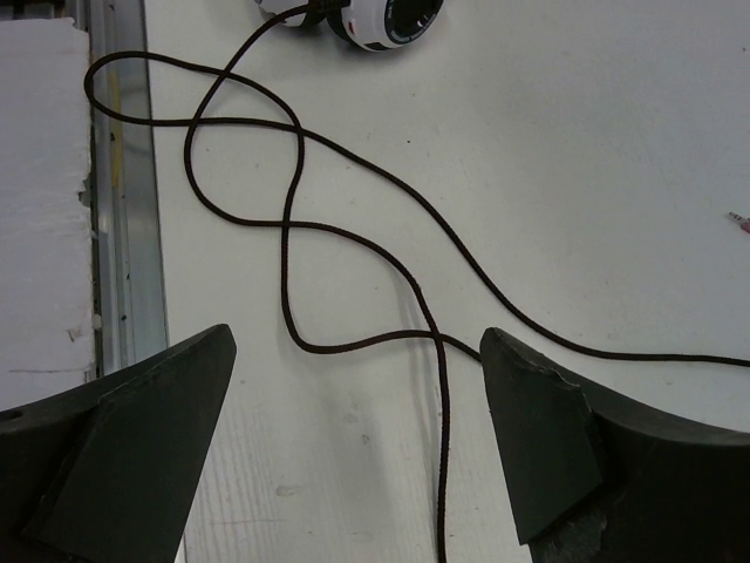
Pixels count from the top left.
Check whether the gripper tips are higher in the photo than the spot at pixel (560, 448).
Yes.
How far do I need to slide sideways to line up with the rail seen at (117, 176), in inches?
It's 6.9 inches to the left.
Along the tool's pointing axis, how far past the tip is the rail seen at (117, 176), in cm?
Looks like 17.9 centimetres.
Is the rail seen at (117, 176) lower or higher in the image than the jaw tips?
The rail seen at (117, 176) is higher in the image.
